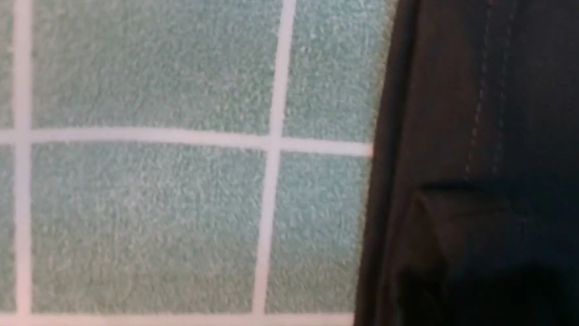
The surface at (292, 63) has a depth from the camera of 12 cm.
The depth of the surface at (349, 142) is 12 cm.
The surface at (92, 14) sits 11 cm from the camera.
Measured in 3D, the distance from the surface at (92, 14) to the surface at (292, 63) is 4 cm.
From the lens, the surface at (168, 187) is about 12 cm away.
